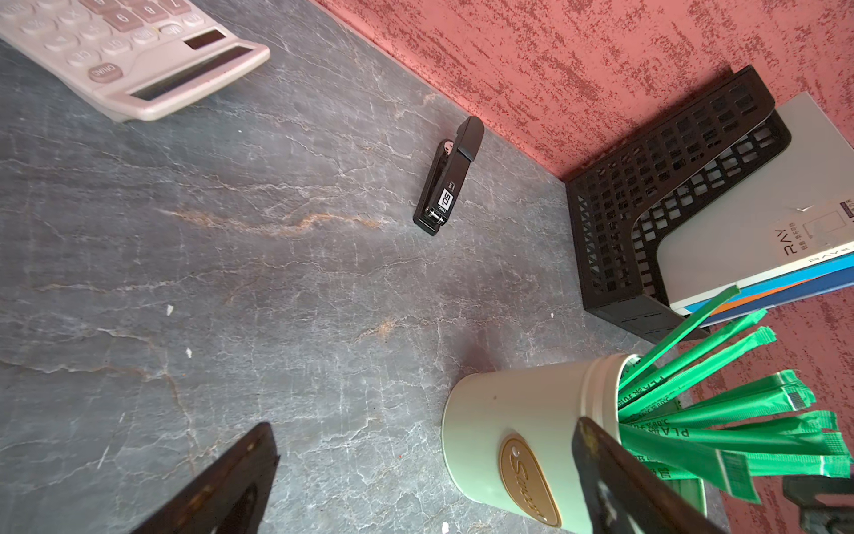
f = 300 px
In the eye-in-hand camera, the up/down gap between the gripper's aim and the black stapler is 4.0 cm up.
The camera sees the black stapler at a depth of 34.8 cm.
The off-center distance of the black stapler from the gripper centerline is 3.7 cm right.
